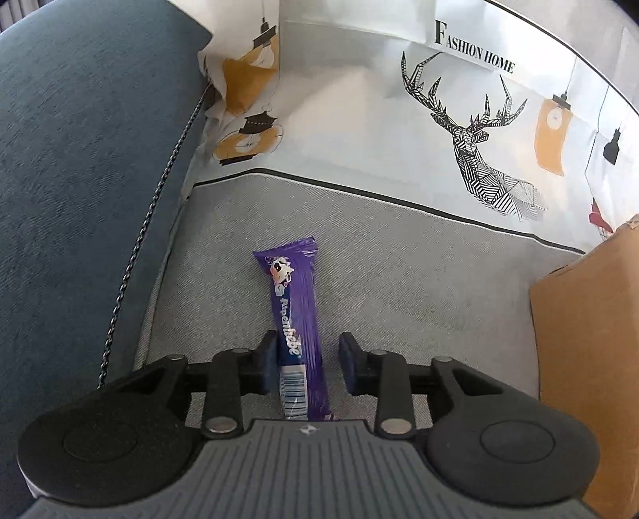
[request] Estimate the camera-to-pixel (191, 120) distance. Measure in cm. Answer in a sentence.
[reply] Pixel (191, 120) sits 20.5 cm from the camera.
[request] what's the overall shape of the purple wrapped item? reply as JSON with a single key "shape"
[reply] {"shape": "long and narrow"}
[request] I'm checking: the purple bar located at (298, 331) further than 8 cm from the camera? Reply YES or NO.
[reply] YES
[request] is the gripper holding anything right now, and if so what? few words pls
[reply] nothing gripped yet
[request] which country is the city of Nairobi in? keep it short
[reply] Kenya
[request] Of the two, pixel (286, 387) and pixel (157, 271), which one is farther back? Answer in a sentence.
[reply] In terms of distance to the camera, between pixel (286, 387) and pixel (157, 271) the larger belongs to pixel (157, 271).
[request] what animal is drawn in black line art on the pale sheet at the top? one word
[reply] deer
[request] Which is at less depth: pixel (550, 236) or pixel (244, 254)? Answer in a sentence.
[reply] Of pixel (550, 236) and pixel (244, 254), nearest the camera position is pixel (244, 254).
